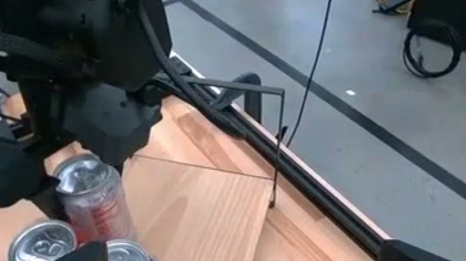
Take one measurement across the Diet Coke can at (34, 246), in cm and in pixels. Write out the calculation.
Real span ≈ 5.3 cm
Endpoints: (8, 260), (71, 228)
Apparent span = √((71 − 8)² + (260 − 228)²) = 71 px
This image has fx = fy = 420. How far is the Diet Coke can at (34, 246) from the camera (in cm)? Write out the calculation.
Distance = focal length × real span ÷ apparent span = 420 × 5.3 ÷ 71 = 31.4 cm
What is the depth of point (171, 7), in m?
2.822
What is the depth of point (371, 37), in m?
2.398
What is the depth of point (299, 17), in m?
2.619
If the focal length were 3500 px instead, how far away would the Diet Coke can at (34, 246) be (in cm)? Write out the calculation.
Distance = focal length × real span ÷ apparent span = 3500 × 5.3 ÷ 71 = 261.3 cm
